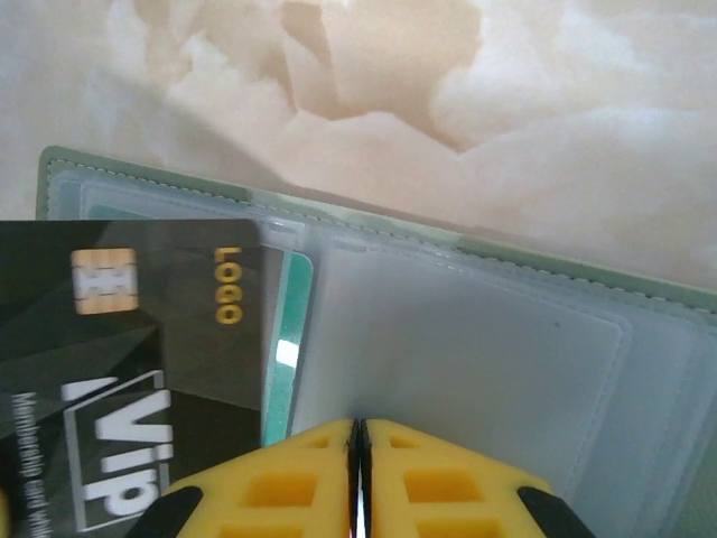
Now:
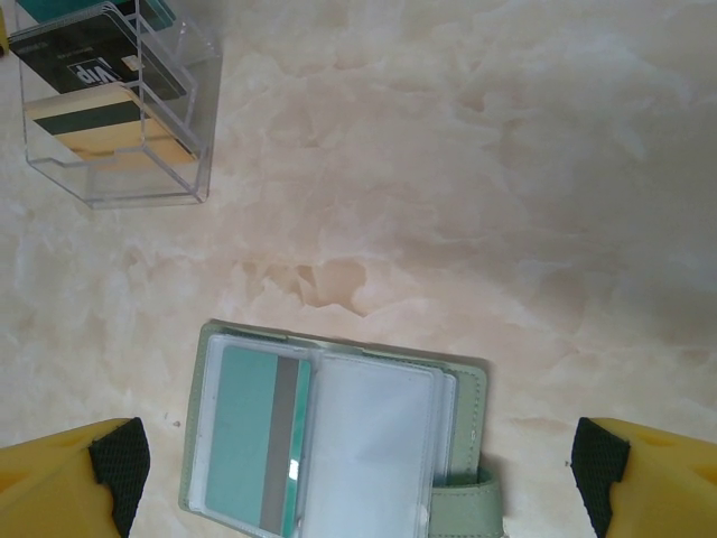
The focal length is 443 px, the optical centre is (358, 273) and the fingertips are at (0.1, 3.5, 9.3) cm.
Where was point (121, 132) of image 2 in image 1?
out of view
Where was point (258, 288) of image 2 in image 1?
[176, 64]
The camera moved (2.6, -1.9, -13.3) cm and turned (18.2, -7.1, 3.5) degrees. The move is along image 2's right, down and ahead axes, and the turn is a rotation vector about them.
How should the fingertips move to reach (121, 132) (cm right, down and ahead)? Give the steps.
Same point in image 1: out of view, so can't triangulate
Depth ≈ 25.1 cm
Right of the camera ≈ -13.6 cm
Down from the camera ≈ -8.1 cm
Offset = (right, down, depth) − fingertips = (-13.6, -8.1, 25.1) − (0.1, 3.5, 9.3) = (-13.7, -11.6, 15.8) cm
Between the fingers? no
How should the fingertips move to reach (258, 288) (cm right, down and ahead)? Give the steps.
Same point in image 1: (176, 64)
Lens distortion: small
Without the rotation = (176, 64) rotated by (-18.2, 7.1, -3.5) degrees = (243, 231)
Disparity in y = 231 − 288 = -57 px
Pixels from centre = 231 − 273 = -42 px
Depth = (focal length × move down − pixels from centre × move ahead) / disparity = (443 × (-1.9) − (-42) × (-13.3)) / (-57) = (-841.7 − 558.6) / (-57) = -1400.3 / (-57) = 24.6 cm
Right of the camera = (x − centre x) × depth / focal length = (258 − 358) × 24.6 / 443 = -5.6 cm
Down from the camera = (y − centre y) × depth / focal length = (288 − 273) × 24.6 / 443 = 0.8 cm
Offset = (right, down, depth) − fingertips = (-5.6, 0.8, 24.6) − (0.1, 3.5, 9.3) = (-5.7, -2.7, 15.3) cm
Between the fingers? no
